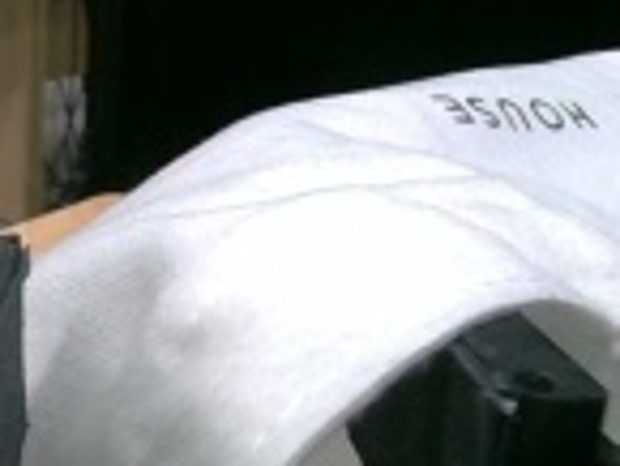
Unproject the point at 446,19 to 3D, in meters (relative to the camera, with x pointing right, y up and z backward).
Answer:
(0.161, 0.264, -1.246)

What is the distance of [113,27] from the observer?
1510 mm

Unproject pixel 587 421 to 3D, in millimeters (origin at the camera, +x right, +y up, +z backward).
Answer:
(22, -16, -82)

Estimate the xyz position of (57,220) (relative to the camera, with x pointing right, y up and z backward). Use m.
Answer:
(-0.171, 0.009, -0.616)

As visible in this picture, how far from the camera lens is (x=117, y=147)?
1.598 metres

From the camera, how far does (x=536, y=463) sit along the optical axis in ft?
0.268

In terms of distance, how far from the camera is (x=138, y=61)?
154.3 cm

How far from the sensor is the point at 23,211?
2.000 m

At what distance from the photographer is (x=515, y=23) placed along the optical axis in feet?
3.922

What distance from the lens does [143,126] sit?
1606 millimetres

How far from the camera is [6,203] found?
204.3cm

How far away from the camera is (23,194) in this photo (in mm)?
1996
